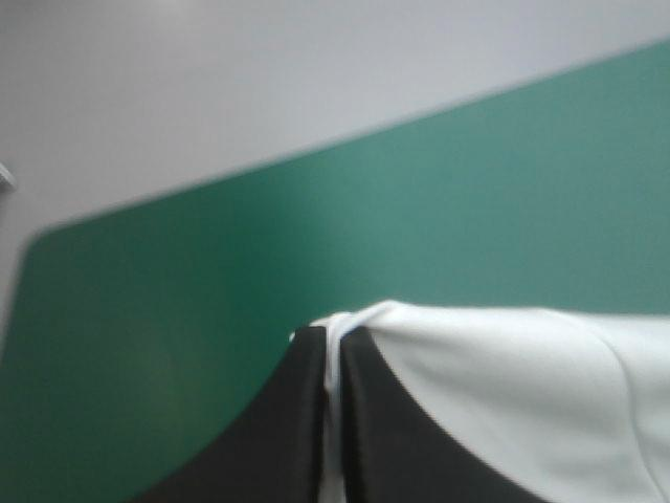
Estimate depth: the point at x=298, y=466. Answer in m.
0.066 m
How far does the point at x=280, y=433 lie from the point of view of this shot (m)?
0.074 m
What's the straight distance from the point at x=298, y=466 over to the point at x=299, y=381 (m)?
0.024 m
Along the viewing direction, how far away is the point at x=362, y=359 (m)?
0.097 m
